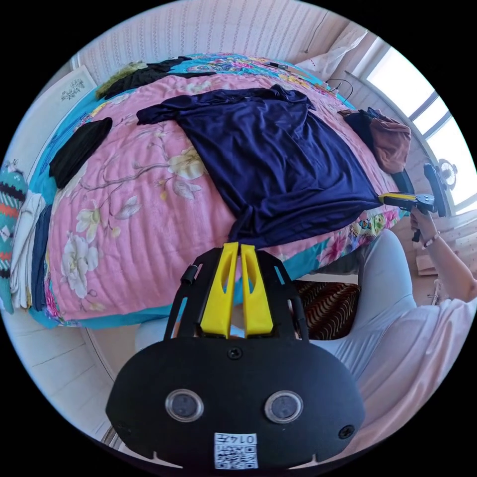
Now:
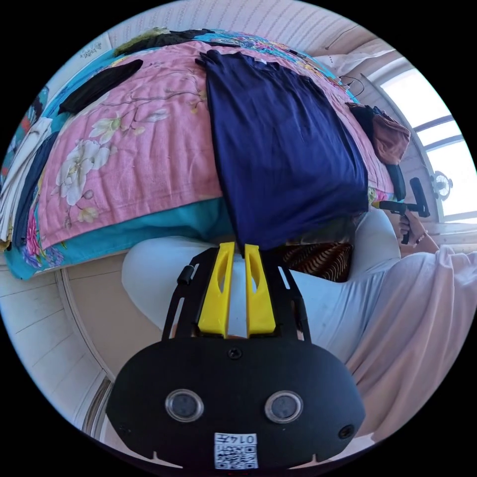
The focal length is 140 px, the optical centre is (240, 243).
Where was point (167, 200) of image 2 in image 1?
[158, 300]
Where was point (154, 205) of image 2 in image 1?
[148, 303]
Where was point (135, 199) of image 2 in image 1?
[132, 299]
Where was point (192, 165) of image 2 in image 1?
[171, 268]
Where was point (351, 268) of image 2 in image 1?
[357, 314]
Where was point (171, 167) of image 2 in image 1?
[153, 273]
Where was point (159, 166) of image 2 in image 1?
[143, 272]
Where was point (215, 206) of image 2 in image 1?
hidden
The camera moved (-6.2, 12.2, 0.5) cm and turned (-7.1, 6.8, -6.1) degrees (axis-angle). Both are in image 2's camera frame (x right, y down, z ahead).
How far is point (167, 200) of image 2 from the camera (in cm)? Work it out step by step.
In image 1: (158, 300)
Lens distortion: too large to triangulate
Depth ~ 18.9 cm
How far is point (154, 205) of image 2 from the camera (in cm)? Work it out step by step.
In image 1: (148, 303)
Lens distortion: too large to triangulate
Depth ~ 18.5 cm
